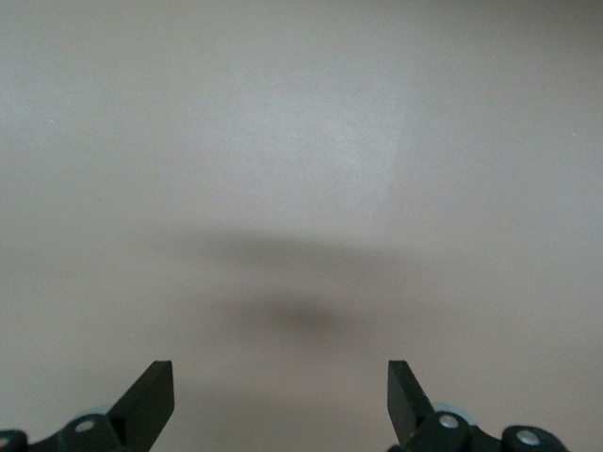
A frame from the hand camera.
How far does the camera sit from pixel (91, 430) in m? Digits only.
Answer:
0.101
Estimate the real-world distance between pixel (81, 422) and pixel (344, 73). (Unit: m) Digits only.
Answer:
0.377
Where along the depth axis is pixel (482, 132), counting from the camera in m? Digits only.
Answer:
0.391
